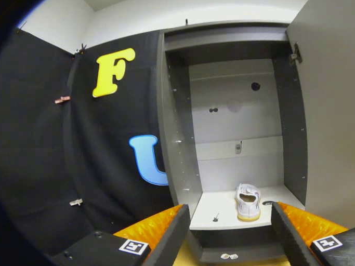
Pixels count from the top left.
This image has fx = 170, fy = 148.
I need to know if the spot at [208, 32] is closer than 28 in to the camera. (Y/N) Y
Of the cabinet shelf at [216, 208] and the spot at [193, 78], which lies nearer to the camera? cabinet shelf at [216, 208]
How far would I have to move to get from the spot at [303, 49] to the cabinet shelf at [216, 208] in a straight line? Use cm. 58.0
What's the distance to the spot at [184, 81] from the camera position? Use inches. 24.0
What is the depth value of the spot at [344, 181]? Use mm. 174
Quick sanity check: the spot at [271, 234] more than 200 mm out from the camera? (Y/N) Y
